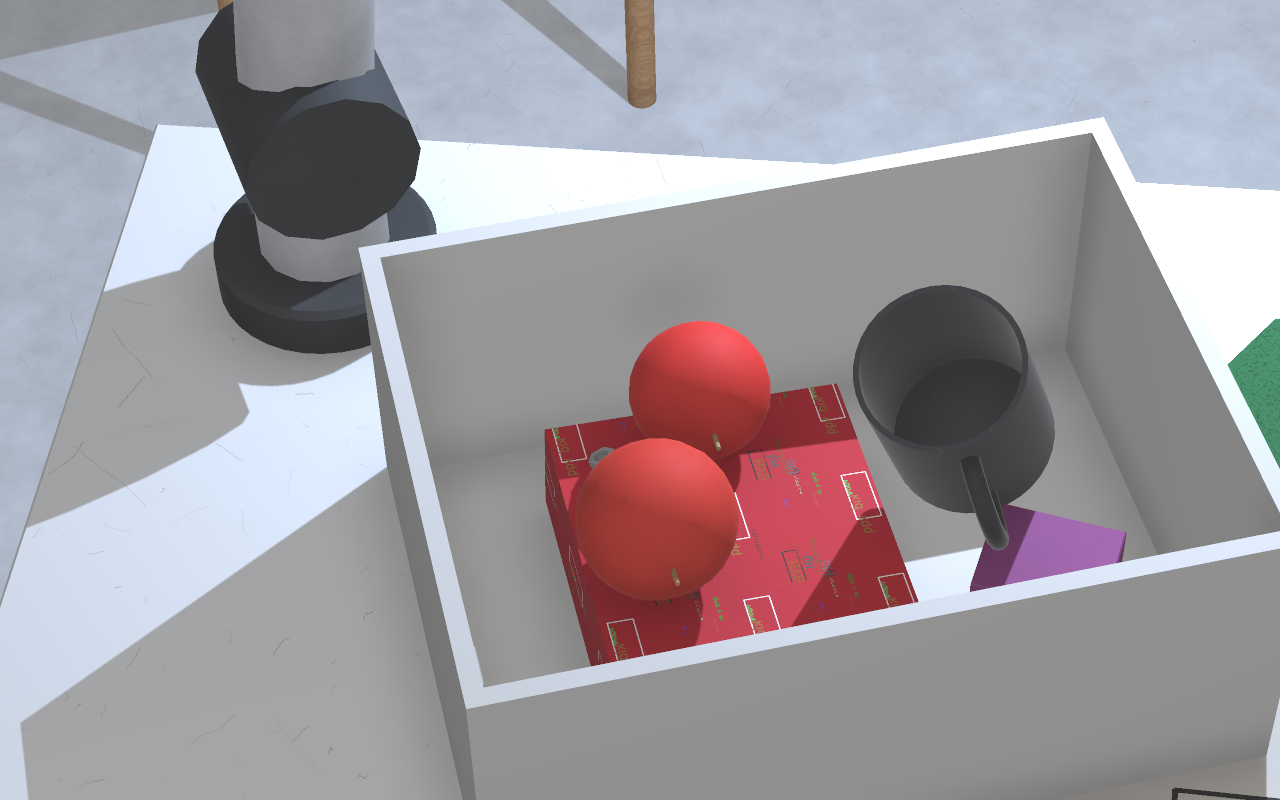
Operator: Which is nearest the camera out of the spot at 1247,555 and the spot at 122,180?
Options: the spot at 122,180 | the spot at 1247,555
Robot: the spot at 1247,555
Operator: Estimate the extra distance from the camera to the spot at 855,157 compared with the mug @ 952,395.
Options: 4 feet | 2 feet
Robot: 4 feet
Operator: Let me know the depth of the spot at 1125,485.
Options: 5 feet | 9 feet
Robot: 5 feet
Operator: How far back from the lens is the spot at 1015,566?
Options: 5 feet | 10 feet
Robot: 5 feet
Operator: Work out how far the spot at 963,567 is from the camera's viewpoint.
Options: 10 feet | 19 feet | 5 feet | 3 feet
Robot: 5 feet
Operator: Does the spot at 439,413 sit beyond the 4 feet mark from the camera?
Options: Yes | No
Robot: Yes
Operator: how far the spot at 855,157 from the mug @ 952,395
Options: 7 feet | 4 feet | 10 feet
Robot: 4 feet
